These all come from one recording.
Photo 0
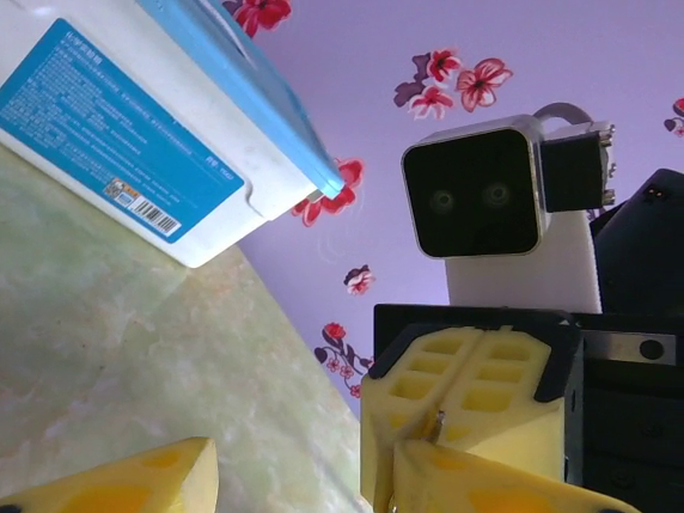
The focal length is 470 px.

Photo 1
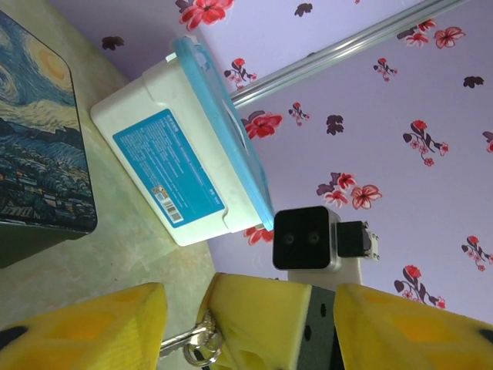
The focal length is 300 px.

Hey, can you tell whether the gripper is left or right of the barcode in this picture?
right
